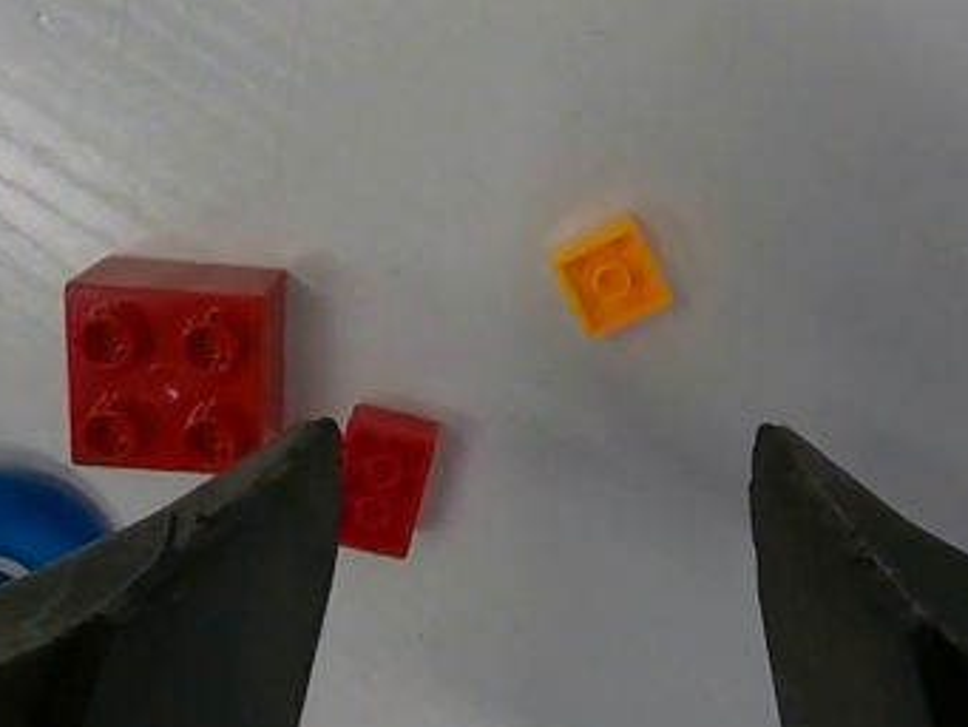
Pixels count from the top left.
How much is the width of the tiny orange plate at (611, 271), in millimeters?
17 mm
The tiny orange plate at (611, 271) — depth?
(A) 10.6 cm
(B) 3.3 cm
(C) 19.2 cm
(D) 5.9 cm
C
